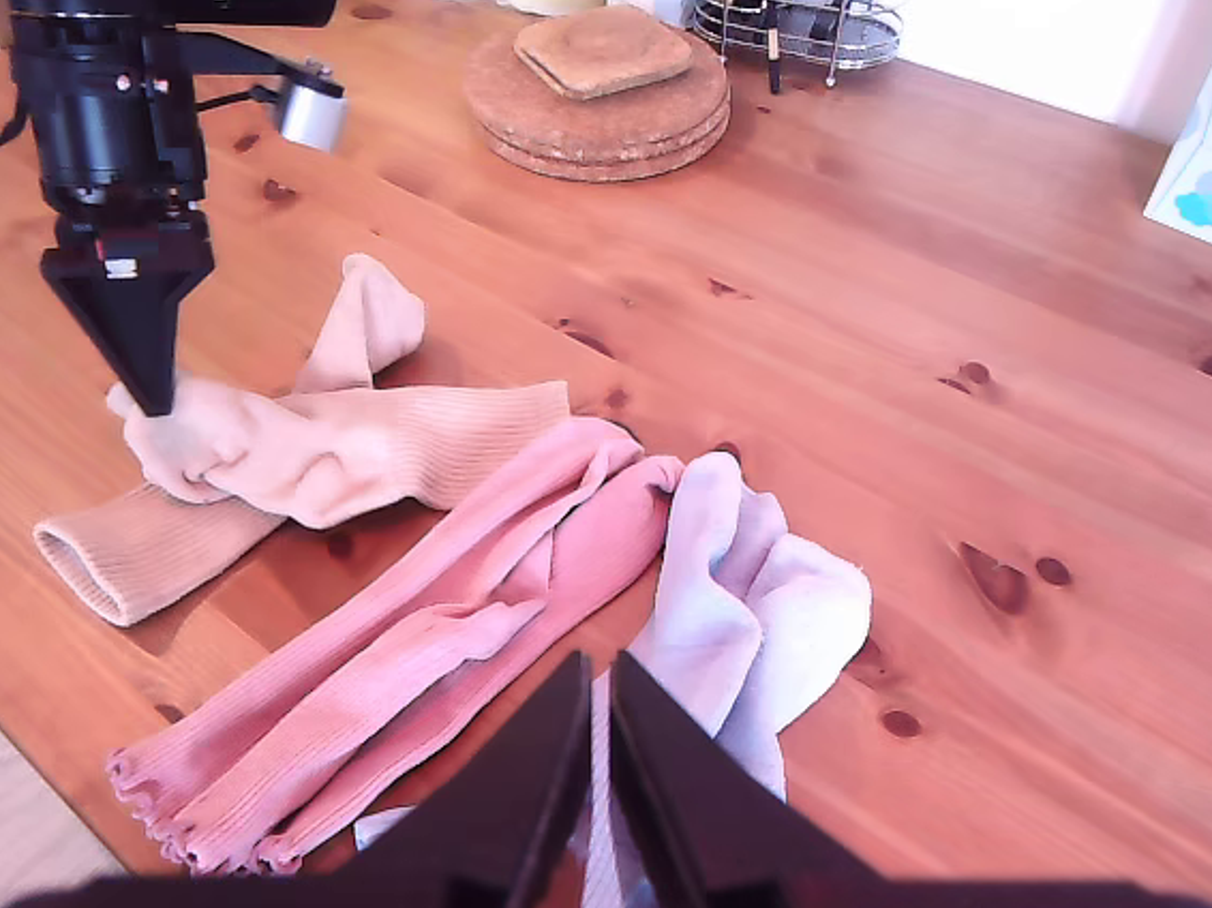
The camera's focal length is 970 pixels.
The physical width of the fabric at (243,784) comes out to 66 mm.
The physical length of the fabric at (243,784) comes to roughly 242 mm.
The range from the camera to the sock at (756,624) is 342 mm.
